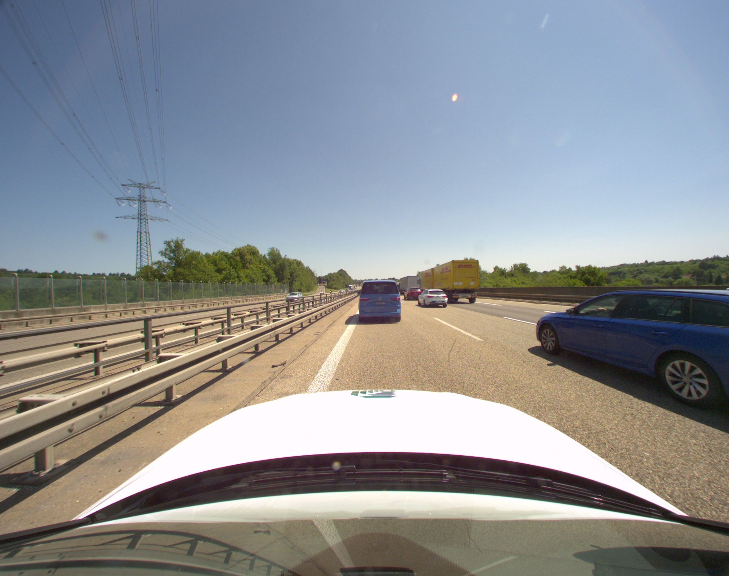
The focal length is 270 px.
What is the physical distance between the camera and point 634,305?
4.38m

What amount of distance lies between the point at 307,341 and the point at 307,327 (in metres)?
2.66

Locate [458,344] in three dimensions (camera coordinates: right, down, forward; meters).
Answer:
(2.28, 1.48, 7.02)

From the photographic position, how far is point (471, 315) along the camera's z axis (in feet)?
47.1

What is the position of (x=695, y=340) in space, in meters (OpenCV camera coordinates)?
(4.01, 0.65, 3.36)

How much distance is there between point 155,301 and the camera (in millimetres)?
30330

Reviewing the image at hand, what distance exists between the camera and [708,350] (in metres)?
3.22

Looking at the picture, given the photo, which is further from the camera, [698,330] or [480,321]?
[480,321]

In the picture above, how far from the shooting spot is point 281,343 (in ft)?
23.0

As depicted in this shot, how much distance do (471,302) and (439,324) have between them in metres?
16.9

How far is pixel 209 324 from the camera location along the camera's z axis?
28.4 feet

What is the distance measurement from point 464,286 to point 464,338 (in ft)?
60.5

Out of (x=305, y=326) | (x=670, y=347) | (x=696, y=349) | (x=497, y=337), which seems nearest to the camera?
(x=696, y=349)

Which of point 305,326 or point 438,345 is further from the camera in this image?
point 305,326

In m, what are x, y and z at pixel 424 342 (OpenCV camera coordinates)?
(1.51, 1.52, 7.50)

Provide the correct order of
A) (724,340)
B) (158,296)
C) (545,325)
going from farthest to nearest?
(158,296) > (545,325) > (724,340)

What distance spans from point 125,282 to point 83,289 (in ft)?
12.8

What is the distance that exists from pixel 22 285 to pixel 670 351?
31930 mm

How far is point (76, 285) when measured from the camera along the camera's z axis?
73.9 feet

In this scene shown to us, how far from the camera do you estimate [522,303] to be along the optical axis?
24682 mm

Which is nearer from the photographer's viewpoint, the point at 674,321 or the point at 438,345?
the point at 674,321

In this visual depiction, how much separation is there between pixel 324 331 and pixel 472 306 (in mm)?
14432

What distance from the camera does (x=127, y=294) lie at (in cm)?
2673
